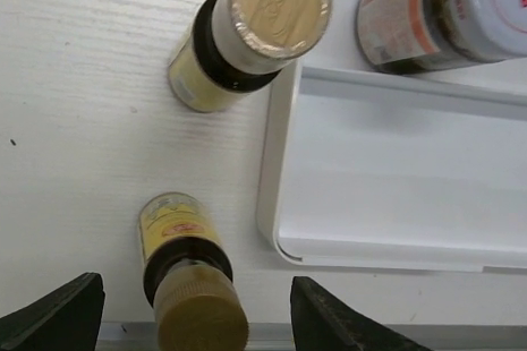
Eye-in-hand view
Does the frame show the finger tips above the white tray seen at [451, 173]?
no
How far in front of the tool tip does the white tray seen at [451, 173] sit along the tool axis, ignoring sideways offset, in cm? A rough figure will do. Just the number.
14
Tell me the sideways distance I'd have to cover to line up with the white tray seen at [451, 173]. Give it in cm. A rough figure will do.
right 16
